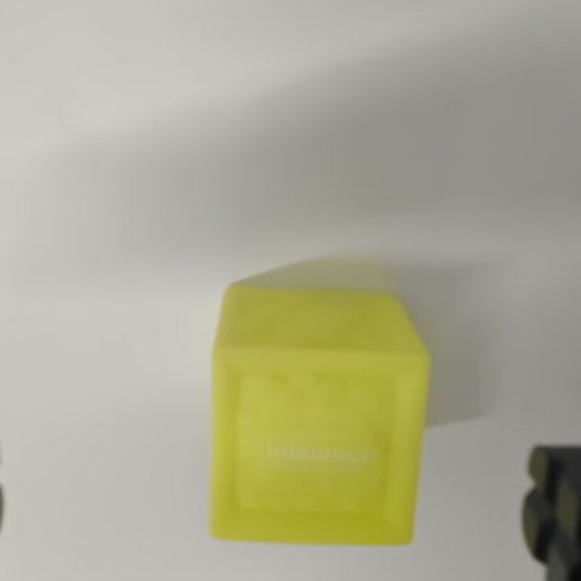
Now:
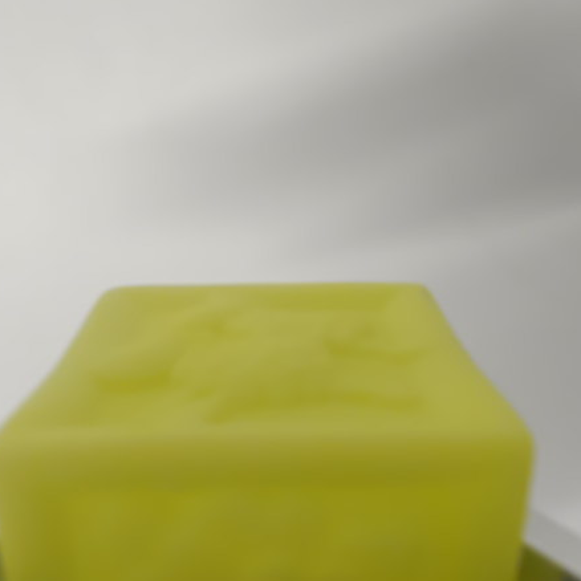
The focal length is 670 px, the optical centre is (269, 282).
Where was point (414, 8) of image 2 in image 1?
[509, 103]
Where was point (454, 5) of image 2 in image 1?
[562, 102]
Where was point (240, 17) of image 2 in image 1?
[275, 104]
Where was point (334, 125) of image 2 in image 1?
[391, 246]
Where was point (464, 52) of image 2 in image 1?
[571, 162]
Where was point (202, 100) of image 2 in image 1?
[218, 206]
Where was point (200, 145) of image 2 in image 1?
[213, 262]
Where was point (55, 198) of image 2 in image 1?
[17, 320]
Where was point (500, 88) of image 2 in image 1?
out of view
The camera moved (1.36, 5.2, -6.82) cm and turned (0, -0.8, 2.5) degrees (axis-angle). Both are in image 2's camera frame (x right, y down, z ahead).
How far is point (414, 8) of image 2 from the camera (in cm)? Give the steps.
In image 1: (509, 103)
Lens distortion: small
Corrected for the turn = (509, 103) rotated by (0, 0.8, -2.5) degrees = (512, 92)
Shift in x = 512 - 414 = 98 px
Pixels from centre = 512 - 269 = 243 px
Depth = (focal length * move right - pixels from centre * move ahead) / shift = (670 * 1.36 - 243 * (-6.82)) / 98 = (911.2 - (-1657.26)) / 98 = 2568.46 / 98 = 26.2 cm
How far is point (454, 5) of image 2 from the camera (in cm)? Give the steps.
In image 1: (562, 102)
Lens distortion: small
Corrected for the turn = (562, 102) rotated by (0, 0.8, -2.5) degrees = (565, 88)
Shift in x = 565 - 454 = 111 px
Pixels from centre = 565 - 269 = 296 px
Depth = (focal length * move right - pixels from centre * move ahead) / shift = (670 * 1.36 - 296 * (-6.82)) / 111 = (911.2 - (-2018.72)) / 111 = 2929.92 / 111 = 26.4 cm
